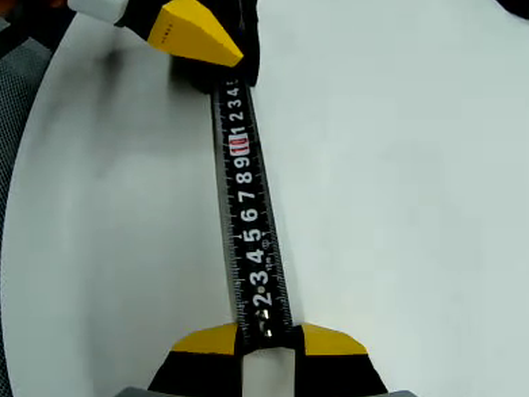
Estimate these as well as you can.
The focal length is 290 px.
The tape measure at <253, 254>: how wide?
0.9 inches

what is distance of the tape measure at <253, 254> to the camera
4.8 inches

